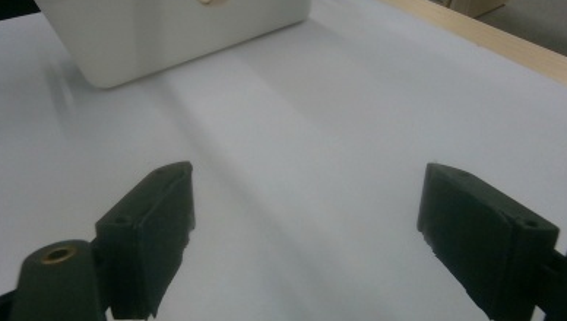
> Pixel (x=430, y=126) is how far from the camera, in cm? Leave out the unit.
26.5
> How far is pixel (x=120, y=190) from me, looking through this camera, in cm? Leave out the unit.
22.9
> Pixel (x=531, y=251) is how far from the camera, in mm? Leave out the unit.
66
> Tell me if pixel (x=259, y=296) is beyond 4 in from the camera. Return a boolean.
true
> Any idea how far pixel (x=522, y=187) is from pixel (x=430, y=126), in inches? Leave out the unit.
3.1
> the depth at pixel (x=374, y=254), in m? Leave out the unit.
0.194
